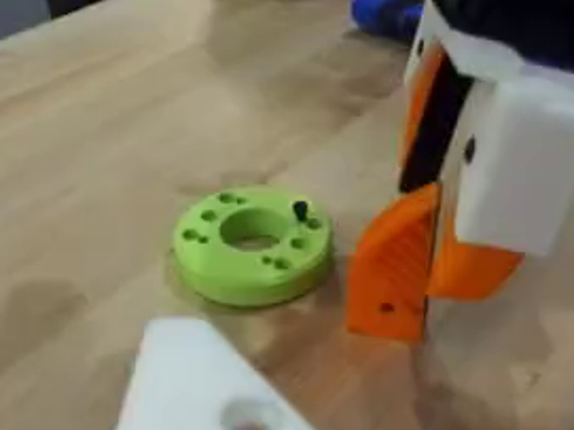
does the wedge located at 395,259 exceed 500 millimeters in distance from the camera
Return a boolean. false
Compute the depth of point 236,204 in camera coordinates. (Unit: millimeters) Its depth is about 457 millimeters.
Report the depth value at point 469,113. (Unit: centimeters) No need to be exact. The depth is 29 centimeters.
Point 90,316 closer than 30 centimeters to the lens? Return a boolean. false
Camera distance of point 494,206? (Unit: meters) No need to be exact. It's roughly 0.26 meters from the lens.
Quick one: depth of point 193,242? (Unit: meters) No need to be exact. Depth: 0.43 meters.
